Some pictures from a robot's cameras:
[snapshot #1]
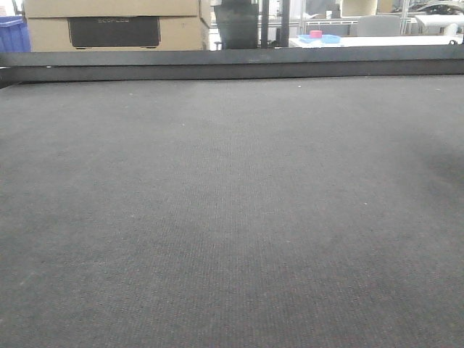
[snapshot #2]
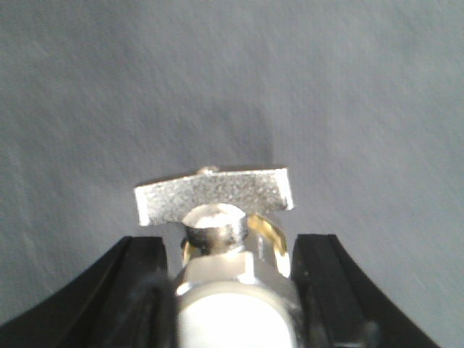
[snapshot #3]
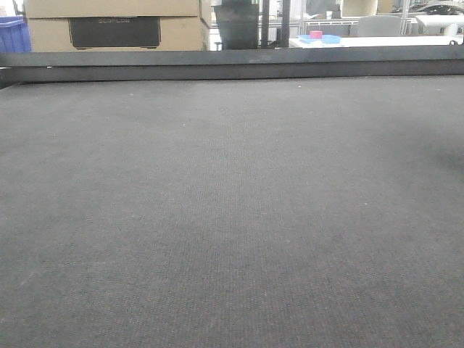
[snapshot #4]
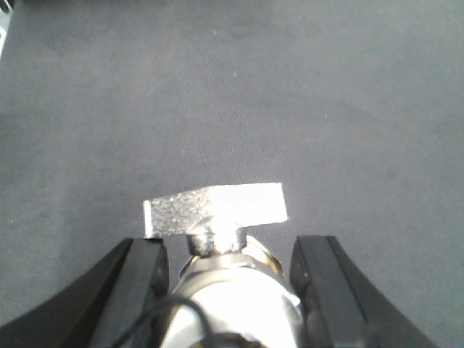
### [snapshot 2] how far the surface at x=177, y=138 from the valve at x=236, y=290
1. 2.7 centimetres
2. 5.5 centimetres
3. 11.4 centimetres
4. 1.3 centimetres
3. 11.4 centimetres

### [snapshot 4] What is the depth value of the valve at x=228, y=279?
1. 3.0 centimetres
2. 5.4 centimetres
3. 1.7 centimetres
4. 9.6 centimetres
4. 9.6 centimetres

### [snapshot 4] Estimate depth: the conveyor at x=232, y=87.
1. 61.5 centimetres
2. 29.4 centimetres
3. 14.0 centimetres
1. 61.5 centimetres

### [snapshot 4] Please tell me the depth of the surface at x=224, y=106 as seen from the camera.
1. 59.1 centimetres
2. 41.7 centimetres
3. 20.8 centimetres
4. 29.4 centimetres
1. 59.1 centimetres

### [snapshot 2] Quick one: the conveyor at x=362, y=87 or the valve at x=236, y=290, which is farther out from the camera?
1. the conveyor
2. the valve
1. the conveyor

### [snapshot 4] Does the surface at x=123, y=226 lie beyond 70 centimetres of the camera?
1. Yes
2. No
2. No

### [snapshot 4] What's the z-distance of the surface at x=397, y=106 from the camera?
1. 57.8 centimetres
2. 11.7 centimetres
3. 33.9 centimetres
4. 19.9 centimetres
1. 57.8 centimetres

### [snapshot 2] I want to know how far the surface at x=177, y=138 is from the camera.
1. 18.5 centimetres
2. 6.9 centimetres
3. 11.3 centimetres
1. 18.5 centimetres

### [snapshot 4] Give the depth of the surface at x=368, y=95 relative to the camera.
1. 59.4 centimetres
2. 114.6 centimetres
1. 59.4 centimetres

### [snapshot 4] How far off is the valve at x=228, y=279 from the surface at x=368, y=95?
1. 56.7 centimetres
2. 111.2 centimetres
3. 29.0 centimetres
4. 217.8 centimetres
1. 56.7 centimetres

